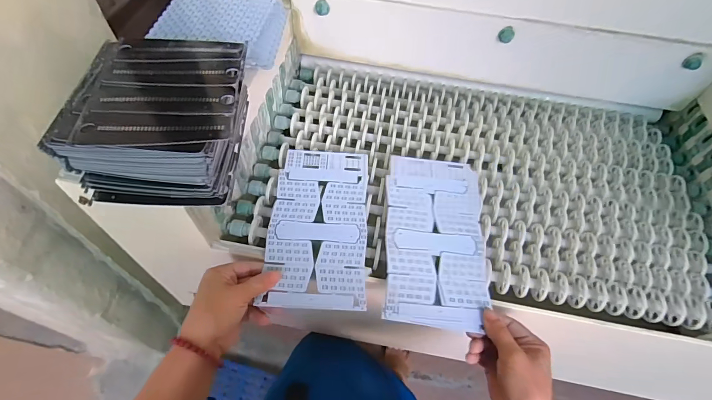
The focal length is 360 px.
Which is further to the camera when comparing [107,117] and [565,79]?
[565,79]

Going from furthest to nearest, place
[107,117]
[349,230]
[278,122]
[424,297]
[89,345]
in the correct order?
[89,345]
[278,122]
[349,230]
[424,297]
[107,117]

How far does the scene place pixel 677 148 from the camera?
0.648 meters

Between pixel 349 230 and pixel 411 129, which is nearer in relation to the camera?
pixel 349 230

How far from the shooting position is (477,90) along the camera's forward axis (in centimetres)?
68.5

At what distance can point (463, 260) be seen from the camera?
18.42 inches

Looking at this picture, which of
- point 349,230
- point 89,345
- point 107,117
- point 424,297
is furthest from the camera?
point 89,345

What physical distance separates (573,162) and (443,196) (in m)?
0.250

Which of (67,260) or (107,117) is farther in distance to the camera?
(67,260)

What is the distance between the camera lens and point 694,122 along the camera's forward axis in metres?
0.622

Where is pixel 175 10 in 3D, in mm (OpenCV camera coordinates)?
(-269, -283, 539)

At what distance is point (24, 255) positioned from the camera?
0.648 metres

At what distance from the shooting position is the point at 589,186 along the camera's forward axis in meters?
0.576

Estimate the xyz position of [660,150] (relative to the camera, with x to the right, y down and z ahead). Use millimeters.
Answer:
(528, -86, 628)

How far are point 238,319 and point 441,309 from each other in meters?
0.230

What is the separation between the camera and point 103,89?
36.2 cm

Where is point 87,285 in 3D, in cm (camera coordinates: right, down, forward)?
(-61.7, 19.6, 83.2)

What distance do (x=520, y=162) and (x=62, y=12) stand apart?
82.1 cm

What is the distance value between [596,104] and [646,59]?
10.1cm

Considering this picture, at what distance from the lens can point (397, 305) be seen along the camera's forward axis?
0.422 m

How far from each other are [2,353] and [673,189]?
225.9 centimetres

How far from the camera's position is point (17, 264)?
640mm

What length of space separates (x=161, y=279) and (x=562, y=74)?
104.5cm
